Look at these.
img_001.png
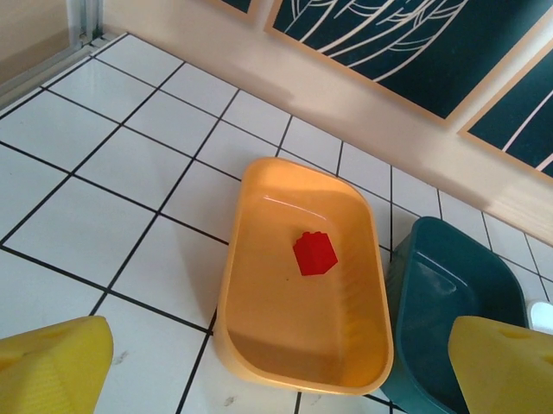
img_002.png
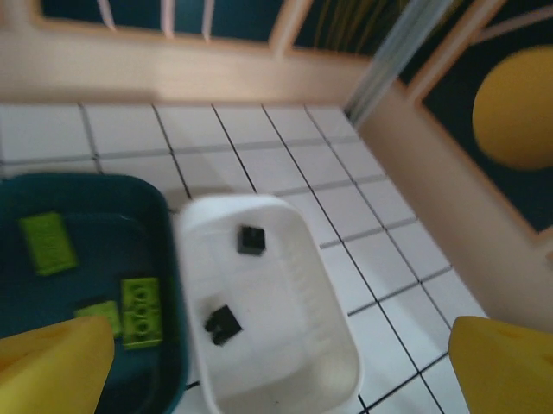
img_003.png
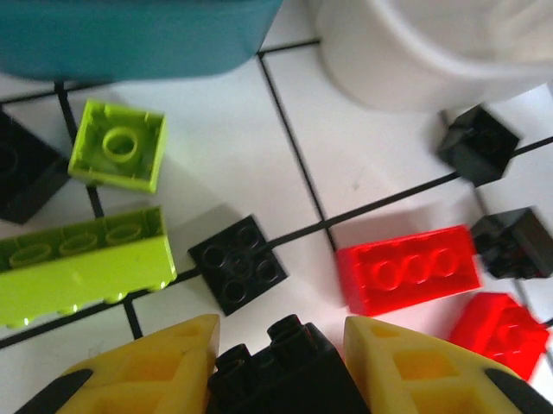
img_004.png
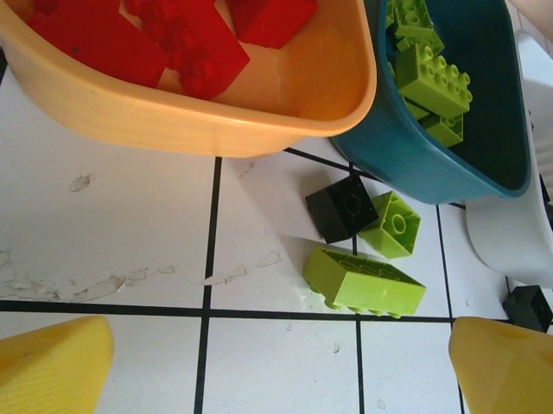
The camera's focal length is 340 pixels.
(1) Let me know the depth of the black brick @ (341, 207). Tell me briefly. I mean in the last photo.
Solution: The camera is 0.196 m from the black brick @ (341, 207).
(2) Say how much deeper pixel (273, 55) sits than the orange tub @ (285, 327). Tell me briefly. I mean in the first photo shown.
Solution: by 0.190 m
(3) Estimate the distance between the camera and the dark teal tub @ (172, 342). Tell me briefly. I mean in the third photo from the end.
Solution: I'd estimate 0.306 m.
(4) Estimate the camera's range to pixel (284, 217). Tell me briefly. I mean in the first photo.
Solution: Close to 0.432 m.
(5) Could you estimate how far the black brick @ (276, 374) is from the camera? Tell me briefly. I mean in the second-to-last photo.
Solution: Depth: 0.073 m.
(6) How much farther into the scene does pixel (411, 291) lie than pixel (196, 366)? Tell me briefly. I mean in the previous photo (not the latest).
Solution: 0.091 m, approximately.
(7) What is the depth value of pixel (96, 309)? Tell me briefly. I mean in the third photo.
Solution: Roughly 0.144 m from the viewpoint.
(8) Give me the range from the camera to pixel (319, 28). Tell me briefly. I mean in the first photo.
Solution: It's 0.493 m away.
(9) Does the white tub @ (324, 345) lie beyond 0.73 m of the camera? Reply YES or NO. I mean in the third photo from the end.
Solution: NO
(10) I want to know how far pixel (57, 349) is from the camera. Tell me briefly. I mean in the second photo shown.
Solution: Looks like 0.073 m.
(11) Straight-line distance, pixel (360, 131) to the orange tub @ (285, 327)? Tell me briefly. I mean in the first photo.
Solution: The distance is about 0.381 m.
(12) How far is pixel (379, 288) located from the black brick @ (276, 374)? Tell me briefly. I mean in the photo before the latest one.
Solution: roughly 0.093 m
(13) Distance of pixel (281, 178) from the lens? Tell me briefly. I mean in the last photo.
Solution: Its depth is about 0.206 m.
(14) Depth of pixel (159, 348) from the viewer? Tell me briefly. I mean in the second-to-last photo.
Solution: I'd say 0.072 m.
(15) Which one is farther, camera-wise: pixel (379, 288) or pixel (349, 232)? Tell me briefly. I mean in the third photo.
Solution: It would be pixel (349, 232).
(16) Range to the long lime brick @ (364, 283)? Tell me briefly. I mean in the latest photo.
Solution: Roughly 0.176 m from the viewpoint.
